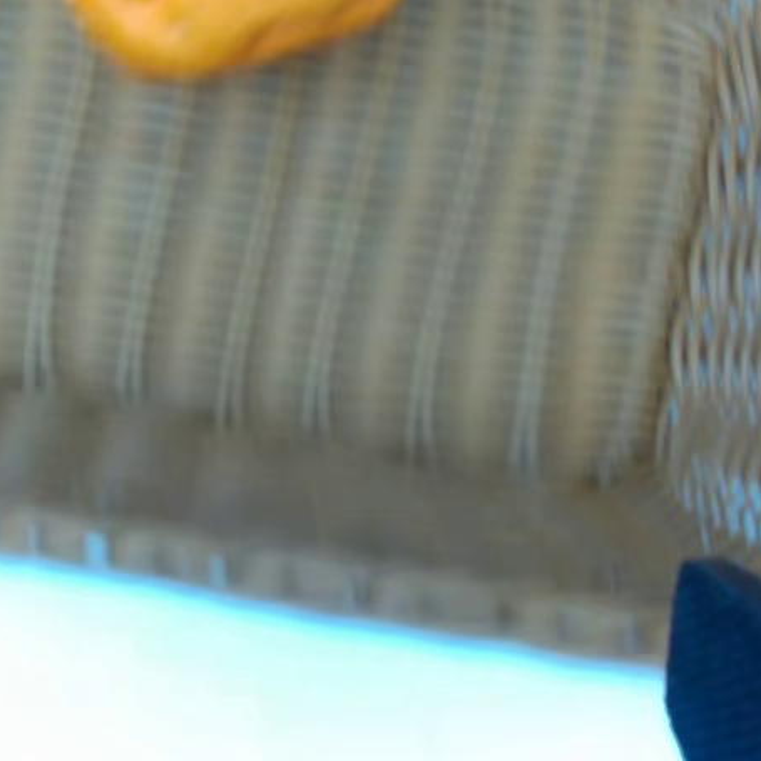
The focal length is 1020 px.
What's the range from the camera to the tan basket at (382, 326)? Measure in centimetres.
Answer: It's about 26.6 centimeters away.
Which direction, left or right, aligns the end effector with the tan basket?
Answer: I'd say right.
